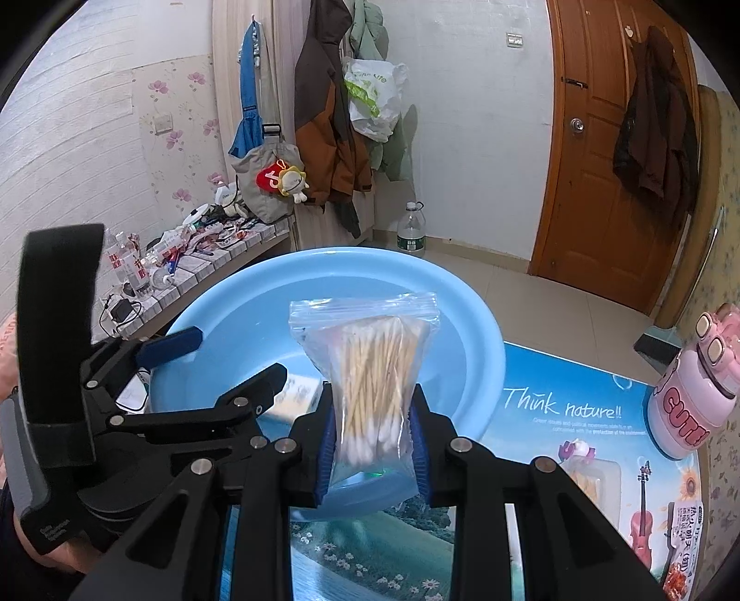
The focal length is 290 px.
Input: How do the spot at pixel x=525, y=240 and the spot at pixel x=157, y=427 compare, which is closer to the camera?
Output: The spot at pixel x=157, y=427, it seems.
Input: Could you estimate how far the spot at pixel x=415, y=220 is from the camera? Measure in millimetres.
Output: Depth: 1531 millimetres.
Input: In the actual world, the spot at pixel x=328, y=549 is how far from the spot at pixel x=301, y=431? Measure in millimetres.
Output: They're about 138 millimetres apart.
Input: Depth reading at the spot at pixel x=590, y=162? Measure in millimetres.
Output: It's roughly 912 millimetres from the lens.
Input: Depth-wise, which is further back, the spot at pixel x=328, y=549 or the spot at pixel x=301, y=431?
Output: The spot at pixel x=328, y=549 is more distant.
